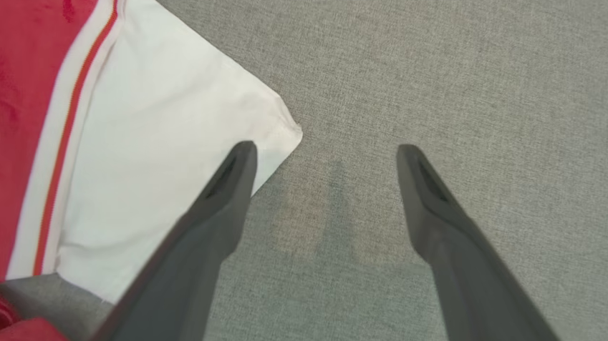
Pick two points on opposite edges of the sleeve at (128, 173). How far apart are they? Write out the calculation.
True span ≈ 13.5 cm
Opposite edges: (56, 263), (224, 54)
Apparent span = √((224 − 56)² + (263 − 54)²) = 268 px
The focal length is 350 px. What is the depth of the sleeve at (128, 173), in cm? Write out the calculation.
Distance = focal length × true span / apparent span = 350 × 13.5 / 268 = 17.6 cm
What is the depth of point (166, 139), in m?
0.183
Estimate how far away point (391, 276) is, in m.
0.191
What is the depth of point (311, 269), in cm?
18.5
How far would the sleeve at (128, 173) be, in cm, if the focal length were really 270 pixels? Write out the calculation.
Distance = focal length × true span / apparent span = 270 × 13.5 / 268 = 13.6 cm
